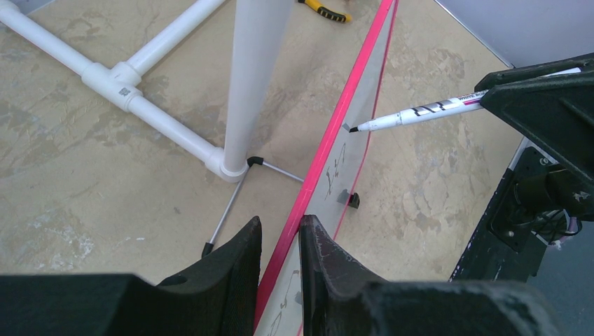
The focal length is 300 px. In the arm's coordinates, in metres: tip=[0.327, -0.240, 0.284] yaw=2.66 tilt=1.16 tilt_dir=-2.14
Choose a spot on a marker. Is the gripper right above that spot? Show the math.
Marker: at (463, 104)
Spot straight below the gripper: (285, 219)
Offset right in the picture ≈ 0.103 m
Offset up in the picture ≈ 0.071 m
Picture right, in the arm's axes = (cos(yaw), sin(yaw)) = (cos(2.66), sin(2.66)) = (-0.886, 0.463)
Picture up, in the arm's axes = (-sin(yaw), cos(yaw)) = (-0.463, -0.886)
Move = offset right × picture right + offset up × picture up = 0.103 × (-0.886, 0.463) + 0.071 × (-0.463, -0.886) = (-0.124, -0.015) m
Goal = tip + move = (0.327, -0.240) + (-0.124, -0.015) = (0.203, -0.255) m
Length of the move = √((-0.124)² + (-0.015)²) = 0.125 m
Lined up (within 0.02 m)? 0.125 ≥ 0.02, so no
